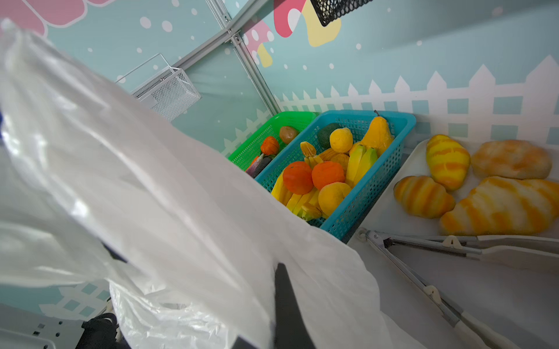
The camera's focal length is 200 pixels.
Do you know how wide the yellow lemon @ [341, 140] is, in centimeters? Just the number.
5.2
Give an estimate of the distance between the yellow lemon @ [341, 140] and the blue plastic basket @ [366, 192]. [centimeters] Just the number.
14.1
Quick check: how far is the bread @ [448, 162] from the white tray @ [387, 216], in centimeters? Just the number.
13.7
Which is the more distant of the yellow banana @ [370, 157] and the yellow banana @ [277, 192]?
yellow banana @ [277, 192]
